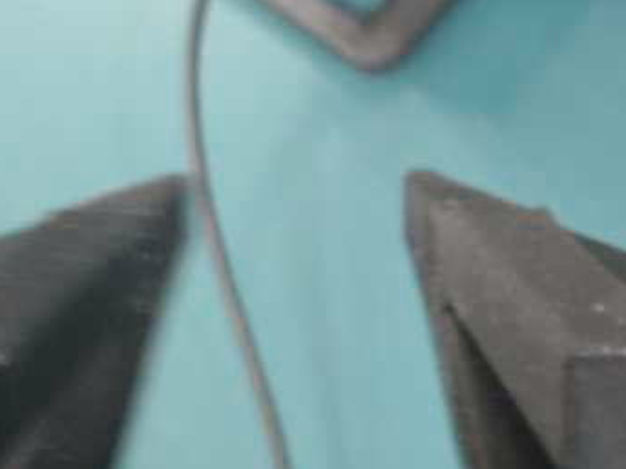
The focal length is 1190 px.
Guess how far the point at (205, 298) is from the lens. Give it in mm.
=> 290 millimeters
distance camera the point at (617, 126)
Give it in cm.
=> 29.7 centimeters
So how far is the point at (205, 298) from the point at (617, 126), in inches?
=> 4.4 inches
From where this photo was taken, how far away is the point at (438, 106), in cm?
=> 30.4 centimeters
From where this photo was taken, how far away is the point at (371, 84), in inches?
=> 12.1 inches
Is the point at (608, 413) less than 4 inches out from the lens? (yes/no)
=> yes
